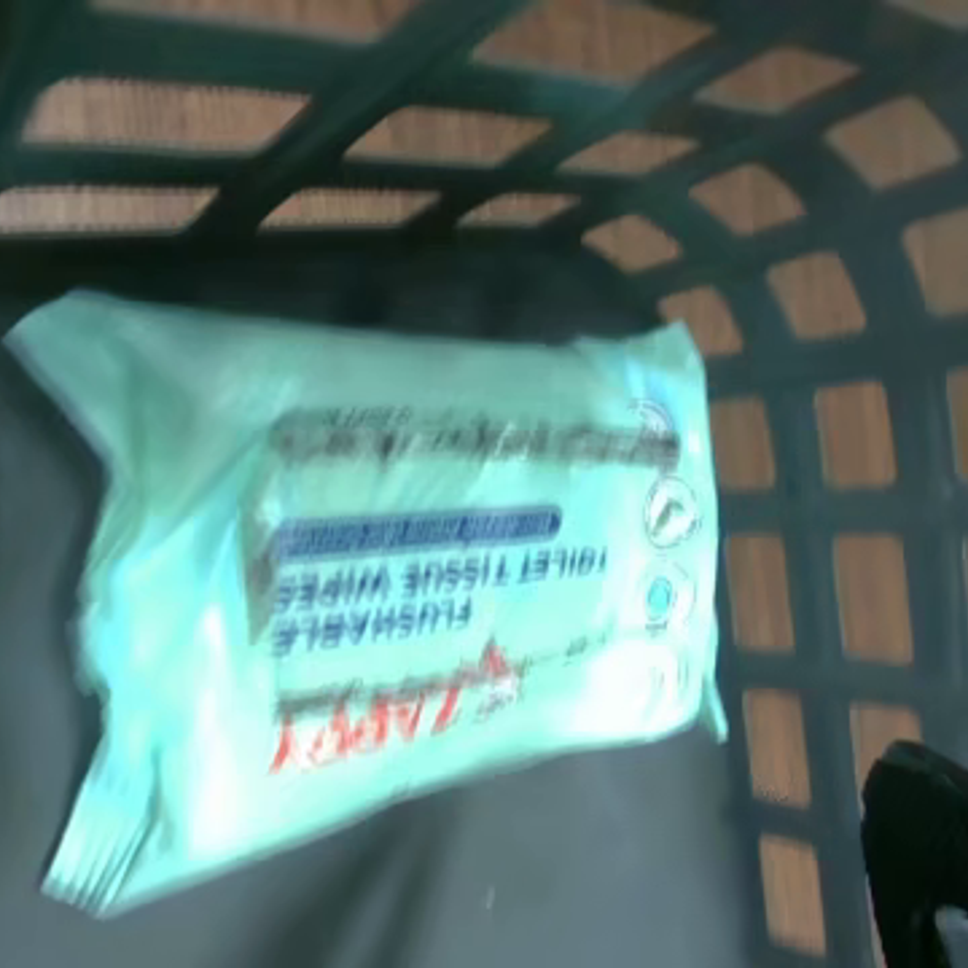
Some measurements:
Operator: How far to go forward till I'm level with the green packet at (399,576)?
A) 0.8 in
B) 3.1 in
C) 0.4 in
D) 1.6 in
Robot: D
